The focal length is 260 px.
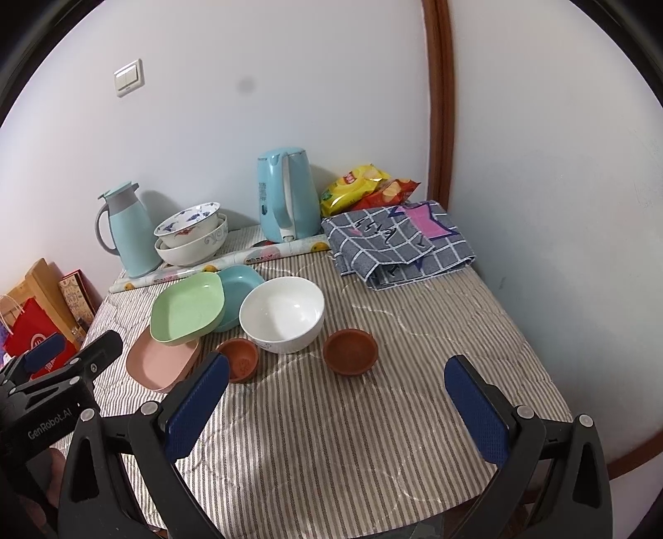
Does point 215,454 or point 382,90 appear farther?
point 382,90

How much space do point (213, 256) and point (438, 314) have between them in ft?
1.67

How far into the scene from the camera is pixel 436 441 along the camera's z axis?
0.797 ft

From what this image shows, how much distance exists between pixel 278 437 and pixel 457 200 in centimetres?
70.5

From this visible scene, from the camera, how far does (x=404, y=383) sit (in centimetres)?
30.8

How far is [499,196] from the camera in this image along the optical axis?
0.47 m

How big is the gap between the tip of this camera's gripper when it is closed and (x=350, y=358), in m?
0.22

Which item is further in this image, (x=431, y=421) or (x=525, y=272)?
(x=525, y=272)

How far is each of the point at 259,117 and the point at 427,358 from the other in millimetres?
628

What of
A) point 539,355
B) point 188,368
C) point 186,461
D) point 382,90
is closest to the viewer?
point 186,461

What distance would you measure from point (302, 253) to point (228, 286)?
0.556ft

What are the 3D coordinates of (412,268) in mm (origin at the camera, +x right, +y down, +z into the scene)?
(143, -27, 468)

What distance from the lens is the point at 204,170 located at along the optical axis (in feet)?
1.82

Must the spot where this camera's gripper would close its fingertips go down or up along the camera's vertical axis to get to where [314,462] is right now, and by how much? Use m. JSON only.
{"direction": "down", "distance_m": 0.169}

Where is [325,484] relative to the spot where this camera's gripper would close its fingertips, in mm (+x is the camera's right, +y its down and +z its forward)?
(-13, 186, 87)

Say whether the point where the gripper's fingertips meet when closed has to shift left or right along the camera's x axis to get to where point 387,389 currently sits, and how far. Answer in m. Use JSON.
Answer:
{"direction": "right", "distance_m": 0.064}

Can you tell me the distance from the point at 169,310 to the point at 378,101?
67.8 centimetres

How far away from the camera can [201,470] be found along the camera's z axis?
21.9 cm

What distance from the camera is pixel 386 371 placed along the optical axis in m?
0.33

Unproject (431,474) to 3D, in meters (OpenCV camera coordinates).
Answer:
(0.107, 0.216, 0.213)

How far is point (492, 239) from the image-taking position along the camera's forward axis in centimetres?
53.1

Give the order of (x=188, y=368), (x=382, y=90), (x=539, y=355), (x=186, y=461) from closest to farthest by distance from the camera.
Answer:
(x=186, y=461)
(x=188, y=368)
(x=539, y=355)
(x=382, y=90)

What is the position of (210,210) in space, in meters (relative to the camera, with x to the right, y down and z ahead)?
(-0.328, -0.188, 0.586)

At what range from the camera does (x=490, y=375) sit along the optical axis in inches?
11.71

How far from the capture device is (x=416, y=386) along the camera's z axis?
30.2 cm

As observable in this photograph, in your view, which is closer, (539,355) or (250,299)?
(250,299)

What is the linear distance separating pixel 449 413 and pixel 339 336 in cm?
18.2
